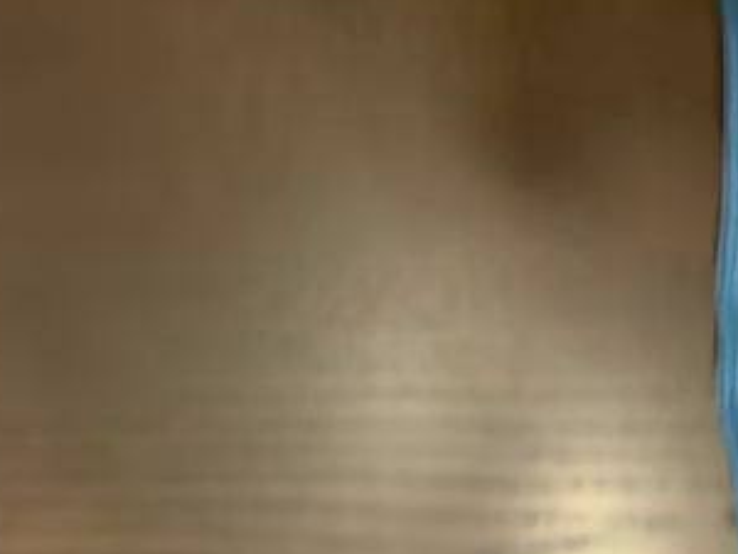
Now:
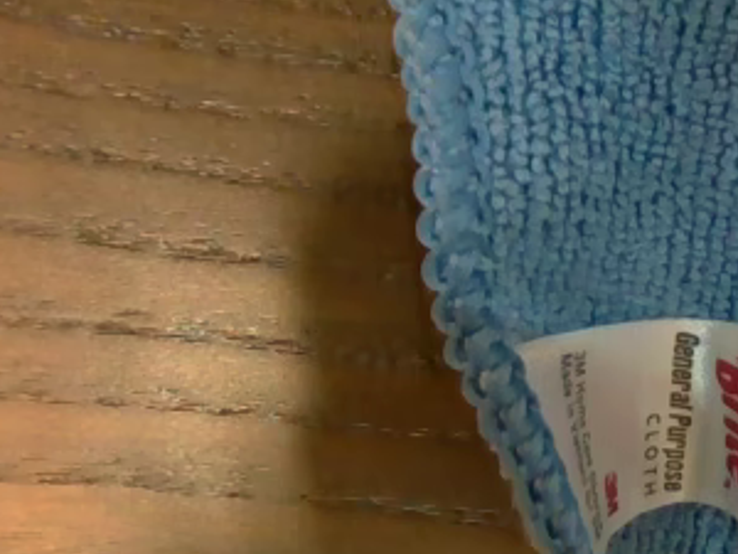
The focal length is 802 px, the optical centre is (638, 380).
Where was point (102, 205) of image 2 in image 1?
[615, 388]
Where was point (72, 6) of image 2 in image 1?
[610, 324]
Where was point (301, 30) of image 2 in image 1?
[687, 320]
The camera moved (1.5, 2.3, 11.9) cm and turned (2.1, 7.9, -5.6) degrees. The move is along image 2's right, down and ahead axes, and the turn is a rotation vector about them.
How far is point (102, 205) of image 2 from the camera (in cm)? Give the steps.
In image 1: (615, 388)
Lens distortion: too large to triangulate
Depth ≈ 7.0 cm
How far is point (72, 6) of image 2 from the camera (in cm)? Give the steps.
In image 1: (610, 324)
Lens distortion: too large to triangulate
Depth ≈ 6.5 cm
